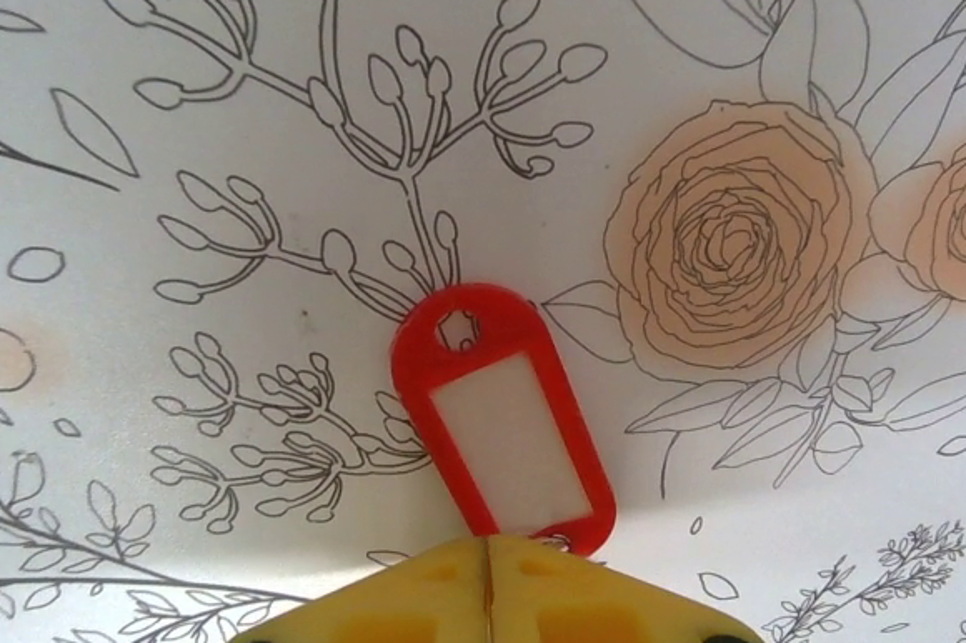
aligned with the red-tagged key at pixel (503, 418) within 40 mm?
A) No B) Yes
B)
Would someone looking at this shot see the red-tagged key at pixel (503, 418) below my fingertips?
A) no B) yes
A)
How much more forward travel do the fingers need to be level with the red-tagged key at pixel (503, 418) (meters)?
0.009 m
